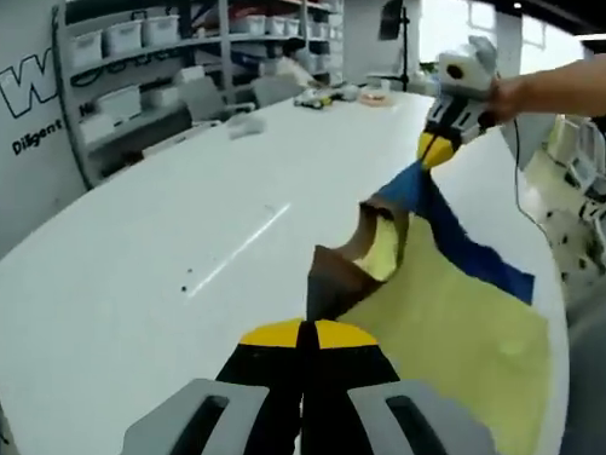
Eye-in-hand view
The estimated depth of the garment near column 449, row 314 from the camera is 11.3 inches.
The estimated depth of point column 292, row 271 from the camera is 14.7 inches.
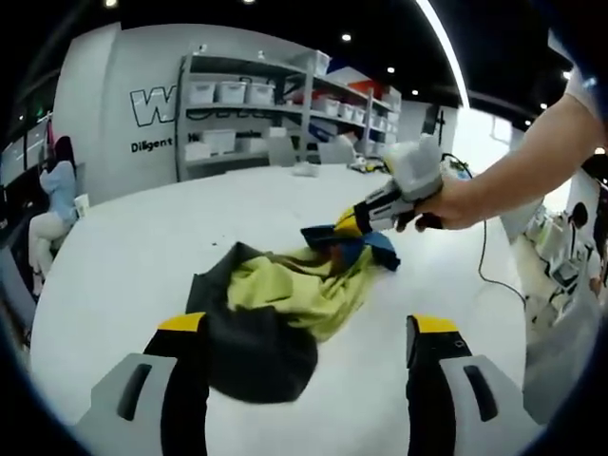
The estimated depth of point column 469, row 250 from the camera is 16.6 inches.
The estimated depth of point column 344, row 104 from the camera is 107.4 inches.
